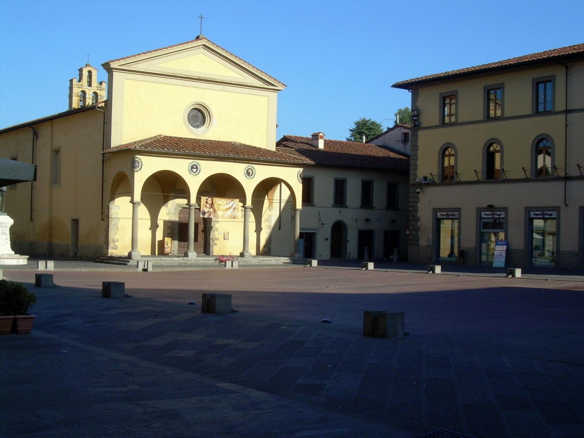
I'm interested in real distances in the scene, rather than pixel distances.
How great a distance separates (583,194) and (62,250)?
27.6 metres

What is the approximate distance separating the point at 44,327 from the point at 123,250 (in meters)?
24.0

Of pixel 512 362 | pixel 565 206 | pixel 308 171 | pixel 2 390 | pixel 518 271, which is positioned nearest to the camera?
pixel 2 390

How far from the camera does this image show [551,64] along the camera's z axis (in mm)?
34219

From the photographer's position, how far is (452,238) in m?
38.8

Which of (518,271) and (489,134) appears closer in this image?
(518,271)

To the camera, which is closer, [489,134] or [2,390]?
[2,390]

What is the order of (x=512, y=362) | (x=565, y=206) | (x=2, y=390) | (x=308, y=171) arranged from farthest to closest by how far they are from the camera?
(x=308, y=171)
(x=565, y=206)
(x=512, y=362)
(x=2, y=390)

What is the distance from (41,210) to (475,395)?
129 ft

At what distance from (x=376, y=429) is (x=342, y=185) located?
39.7m

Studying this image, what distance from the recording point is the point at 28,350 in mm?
9461

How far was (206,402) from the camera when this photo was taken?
7062 millimetres

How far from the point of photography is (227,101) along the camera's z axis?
38.8m

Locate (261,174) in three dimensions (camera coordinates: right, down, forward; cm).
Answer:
(-162, -238, 3769)

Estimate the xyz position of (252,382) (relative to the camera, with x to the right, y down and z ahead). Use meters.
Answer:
(-0.45, 1.87, 8.08)

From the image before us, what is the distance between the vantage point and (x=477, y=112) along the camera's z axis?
123 ft

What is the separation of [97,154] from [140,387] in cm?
3090

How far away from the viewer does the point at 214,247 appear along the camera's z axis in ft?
129

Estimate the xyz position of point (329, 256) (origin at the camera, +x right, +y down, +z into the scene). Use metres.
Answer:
(2.42, 2.38, 45.19)

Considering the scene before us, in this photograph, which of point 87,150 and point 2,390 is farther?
point 87,150

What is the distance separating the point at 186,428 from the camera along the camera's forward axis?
20.0ft

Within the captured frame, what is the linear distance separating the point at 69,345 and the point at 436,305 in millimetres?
9324

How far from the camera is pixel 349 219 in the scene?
4578cm
